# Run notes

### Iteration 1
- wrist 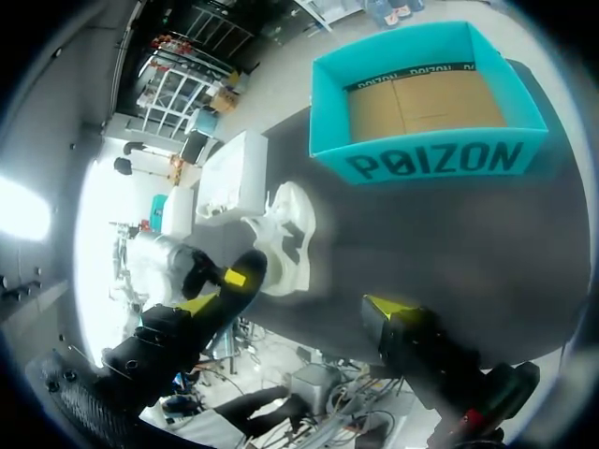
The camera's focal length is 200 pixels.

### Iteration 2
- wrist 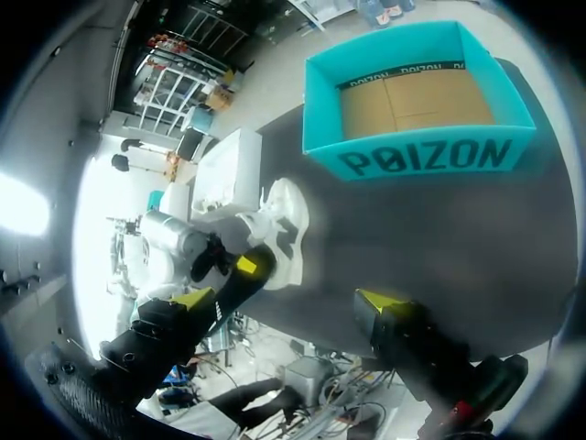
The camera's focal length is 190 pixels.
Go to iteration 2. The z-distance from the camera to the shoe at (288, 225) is 467 millimeters.
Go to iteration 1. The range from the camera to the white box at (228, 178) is 704 millimeters.
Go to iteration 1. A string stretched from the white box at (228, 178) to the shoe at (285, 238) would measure 402 millimeters.
